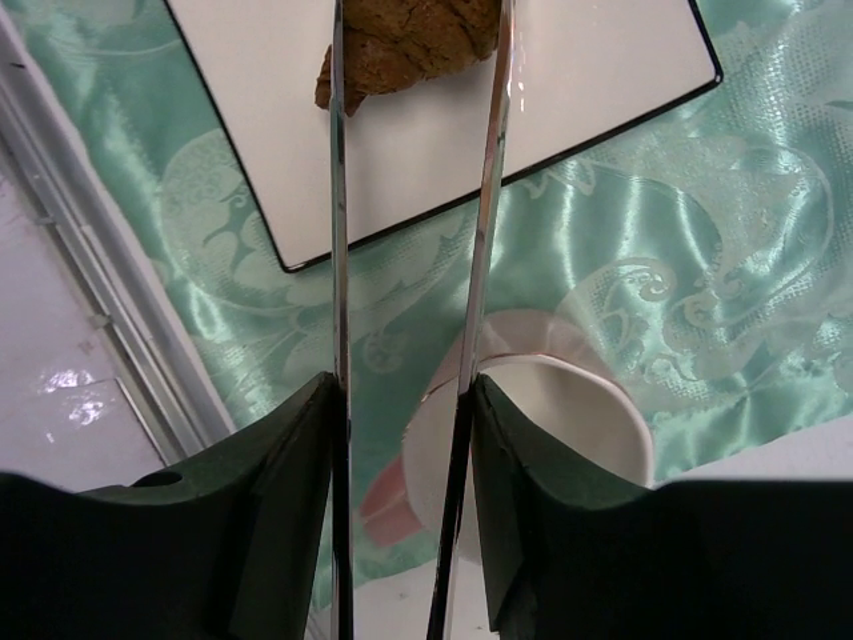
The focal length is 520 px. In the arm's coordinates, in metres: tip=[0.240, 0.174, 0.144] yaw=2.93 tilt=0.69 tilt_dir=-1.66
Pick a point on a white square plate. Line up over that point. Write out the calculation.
White square plate: at (603, 66)
Where the gripper would land: (441, 311)
Offset right in the image ≈ 0.072 m
Offset up in the image ≈ 0.114 m
Image right, in the arm's axes = (cos(yaw), sin(yaw)) = (cos(2.93), sin(2.93)) = (-0.978, 0.210)
Image up, in the arm's axes = (-sin(yaw), cos(yaw)) = (-0.210, -0.978)
Move = offset right * image right + offset up * image up = 0.072 * (-0.978, 0.210) + 0.114 * (-0.210, -0.978) = (-0.094, -0.096) m
Goal = tip + move = (0.240, 0.174) + (-0.094, -0.096) = (0.146, 0.078) m
Distance to move = sqrt((-0.094)^2 + (-0.096)^2) = 0.134 m
Lined up before moving (within 0.02 m)? 0.134 >= 0.02, so no
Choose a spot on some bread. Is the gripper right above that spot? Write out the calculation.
Bread: at (401, 43)
Where the gripper would land: (441, 311)
Offset right in the image ≈ -0.013 m
Offset up in the image ≈ 0.117 m
Image right, in the arm's axes = (cos(yaw), sin(yaw)) = (cos(2.93), sin(2.93)) = (-0.978, 0.210)
Image up, in the arm's axes = (-sin(yaw), cos(yaw)) = (-0.210, -0.978)
Move = offset right * image right + offset up * image up = -0.013 * (-0.978, 0.210) + 0.117 * (-0.210, -0.978) = (-0.012, -0.117) m
Goal = tip + move = (0.240, 0.174) + (-0.012, -0.117) = (0.228, 0.057) m
Distance to move = sqrt((-0.012)^2 + (-0.117)^2) = 0.118 m
Lined up (within 0.02 m)? 0.118 >= 0.02, so no
